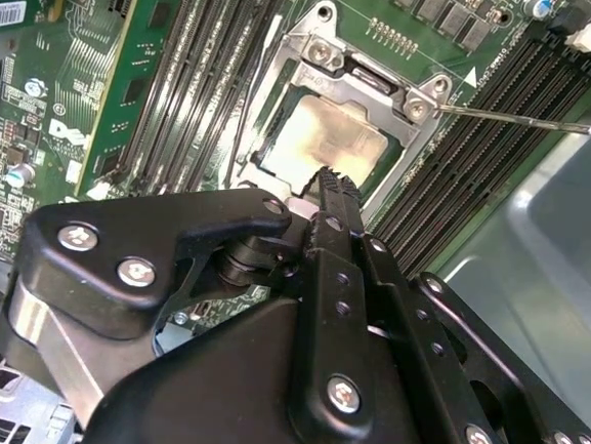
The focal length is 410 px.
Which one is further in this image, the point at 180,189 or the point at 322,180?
the point at 180,189

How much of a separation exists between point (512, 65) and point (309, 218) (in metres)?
0.109

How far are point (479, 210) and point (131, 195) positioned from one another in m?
0.166

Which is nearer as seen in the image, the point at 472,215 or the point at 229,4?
the point at 229,4

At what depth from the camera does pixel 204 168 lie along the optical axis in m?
0.188

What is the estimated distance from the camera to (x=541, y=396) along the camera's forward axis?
3.52 inches

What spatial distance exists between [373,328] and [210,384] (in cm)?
4.6

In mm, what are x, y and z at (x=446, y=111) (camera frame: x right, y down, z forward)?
(63, -46, 167)

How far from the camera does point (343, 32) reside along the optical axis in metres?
0.157

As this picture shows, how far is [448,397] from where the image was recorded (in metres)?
0.071

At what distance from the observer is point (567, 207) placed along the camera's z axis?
16.8 cm

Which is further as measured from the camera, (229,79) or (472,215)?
(472,215)

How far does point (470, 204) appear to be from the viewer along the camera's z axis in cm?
19.6

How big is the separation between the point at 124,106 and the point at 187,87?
2.7 centimetres

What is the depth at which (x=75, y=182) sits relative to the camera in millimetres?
195

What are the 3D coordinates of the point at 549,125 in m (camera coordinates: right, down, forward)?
(0.109, -0.041, 0.171)

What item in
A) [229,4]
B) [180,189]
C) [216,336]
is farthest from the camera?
[180,189]

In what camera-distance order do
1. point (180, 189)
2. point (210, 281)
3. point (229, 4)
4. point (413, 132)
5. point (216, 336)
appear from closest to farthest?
point (216, 336) → point (210, 281) → point (229, 4) → point (413, 132) → point (180, 189)

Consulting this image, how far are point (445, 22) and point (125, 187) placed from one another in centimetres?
15.2

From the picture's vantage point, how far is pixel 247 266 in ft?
0.356

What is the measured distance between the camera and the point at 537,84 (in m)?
0.164

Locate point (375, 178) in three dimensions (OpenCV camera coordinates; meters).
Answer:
(0.037, -0.020, 0.189)

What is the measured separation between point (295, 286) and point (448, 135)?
0.380 ft
